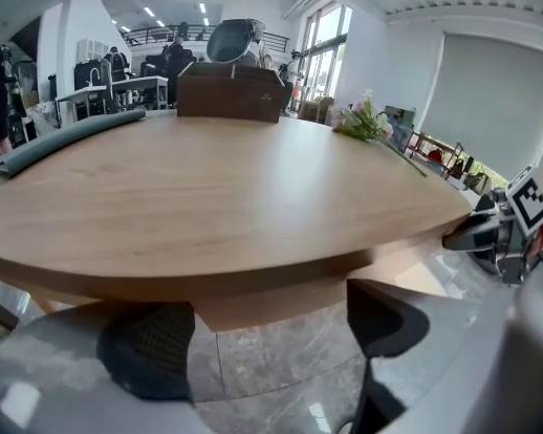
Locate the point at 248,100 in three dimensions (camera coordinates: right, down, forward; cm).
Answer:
(-4.0, -20.7, 23.6)

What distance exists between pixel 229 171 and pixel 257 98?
24.8 cm

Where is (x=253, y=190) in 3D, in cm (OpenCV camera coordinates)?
(-0.8, -1.1, 6.5)

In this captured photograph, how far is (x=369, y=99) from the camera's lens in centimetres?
29.7

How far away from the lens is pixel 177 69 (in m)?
1.819

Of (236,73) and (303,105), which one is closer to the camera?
(236,73)

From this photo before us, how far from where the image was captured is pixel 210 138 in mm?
120

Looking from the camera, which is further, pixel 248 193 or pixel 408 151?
pixel 408 151

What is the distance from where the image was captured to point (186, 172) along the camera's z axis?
69 mm

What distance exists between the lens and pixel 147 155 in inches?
3.07

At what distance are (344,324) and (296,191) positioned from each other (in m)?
0.528

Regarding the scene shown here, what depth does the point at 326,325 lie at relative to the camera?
0.410 meters

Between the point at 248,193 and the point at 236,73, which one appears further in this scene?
the point at 236,73

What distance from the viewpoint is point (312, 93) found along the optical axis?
3.711 metres

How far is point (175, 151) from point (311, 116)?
3978mm

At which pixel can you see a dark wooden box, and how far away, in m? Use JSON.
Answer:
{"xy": [233, 96], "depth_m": 0.226}

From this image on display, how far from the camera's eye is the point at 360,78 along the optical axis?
7.299 feet

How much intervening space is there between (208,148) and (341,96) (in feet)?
13.438
